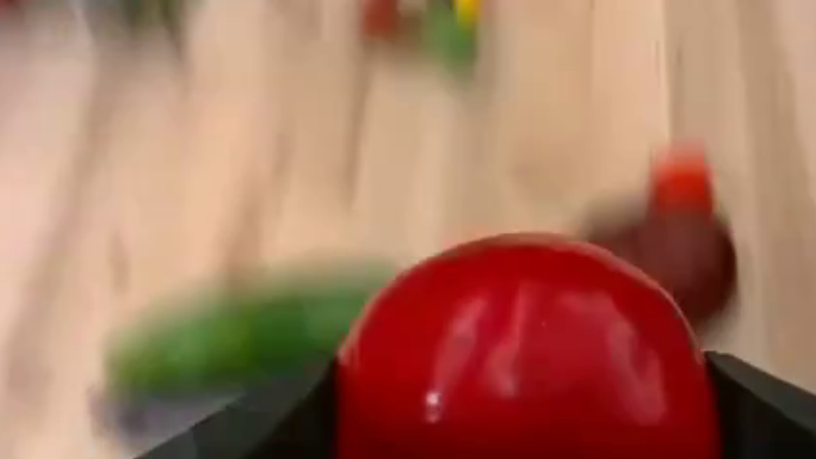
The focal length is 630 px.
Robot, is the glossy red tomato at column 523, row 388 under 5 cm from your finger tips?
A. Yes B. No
A.
